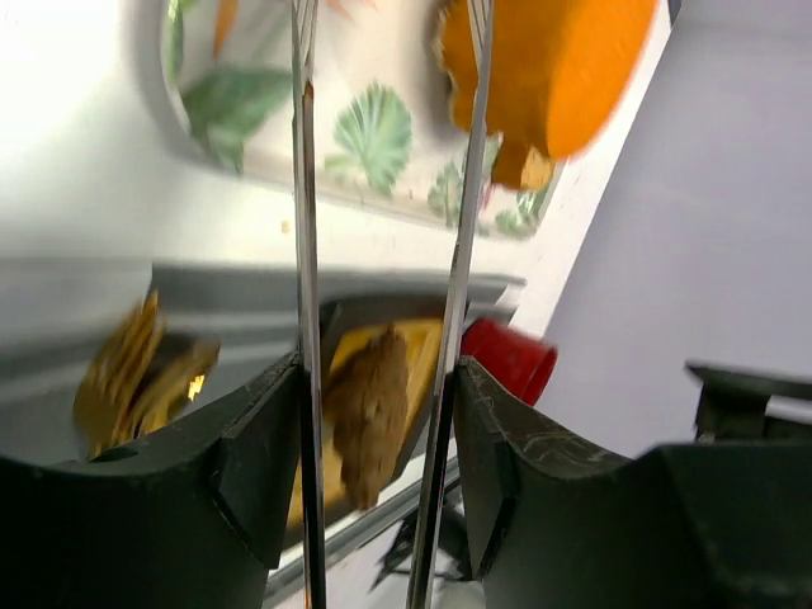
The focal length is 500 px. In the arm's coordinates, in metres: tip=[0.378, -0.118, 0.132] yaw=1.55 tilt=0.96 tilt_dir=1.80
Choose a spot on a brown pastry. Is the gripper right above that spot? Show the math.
Brown pastry: pixel (364, 400)
Going straight down, the gripper lands at: (152, 245)
Offset right in the picture ≈ 0.075 m
Offset up in the picture ≈ -0.135 m
Picture right, in the arm's axes = (cos(yaw), sin(yaw)) = (cos(1.55), sin(1.55)) = (0.021, 1.000)
Picture up, in the arm's axes = (-sin(yaw), cos(yaw)) = (-1.000, 0.021)
Move = offset right × picture right + offset up × picture up = 0.075 × (0.021, 1.000) + (-0.135) × (-1.000, 0.021) = (0.137, 0.072) m
Goal = tip + move = (0.378, -0.118) + (0.137, 0.072) = (0.515, -0.046) m
Length of the move = √(0.137² + 0.072²) = 0.155 m
Lined up (within 0.02 m)? 0.155 ≥ 0.02, so no
